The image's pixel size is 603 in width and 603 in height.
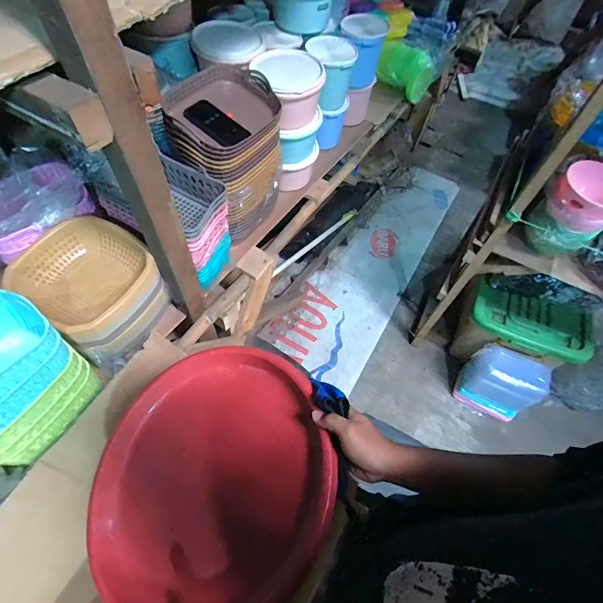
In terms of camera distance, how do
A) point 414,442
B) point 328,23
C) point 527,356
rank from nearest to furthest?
point 328,23 → point 527,356 → point 414,442

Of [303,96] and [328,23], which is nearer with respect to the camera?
[303,96]

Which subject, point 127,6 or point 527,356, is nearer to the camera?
point 127,6

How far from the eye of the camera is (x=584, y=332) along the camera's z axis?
137.0 centimetres

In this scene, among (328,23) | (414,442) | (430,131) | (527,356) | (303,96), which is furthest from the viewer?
(430,131)

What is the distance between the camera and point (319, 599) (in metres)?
0.421

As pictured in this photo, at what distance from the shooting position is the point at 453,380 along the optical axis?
1.445m

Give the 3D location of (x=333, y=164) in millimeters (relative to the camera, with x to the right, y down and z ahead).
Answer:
(115, -486, 1280)

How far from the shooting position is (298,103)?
2.866 ft

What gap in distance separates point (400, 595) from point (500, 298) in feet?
3.965

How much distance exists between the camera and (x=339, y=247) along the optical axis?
1.778 metres

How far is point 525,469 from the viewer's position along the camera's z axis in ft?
1.410

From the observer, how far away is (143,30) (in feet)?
3.126

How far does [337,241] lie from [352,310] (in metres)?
0.378

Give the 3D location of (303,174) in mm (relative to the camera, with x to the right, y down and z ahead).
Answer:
(6, -393, 1113)

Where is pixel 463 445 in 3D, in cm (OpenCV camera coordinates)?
(61.0, 54.0, 135.6)

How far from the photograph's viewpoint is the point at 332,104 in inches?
43.42

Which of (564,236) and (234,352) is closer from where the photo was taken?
(234,352)

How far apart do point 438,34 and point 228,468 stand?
5.466 ft

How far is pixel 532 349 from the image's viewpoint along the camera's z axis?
4.043 feet

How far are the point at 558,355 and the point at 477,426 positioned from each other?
1.301 ft

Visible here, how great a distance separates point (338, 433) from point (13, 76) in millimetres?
575

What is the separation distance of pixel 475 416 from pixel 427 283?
0.619 m
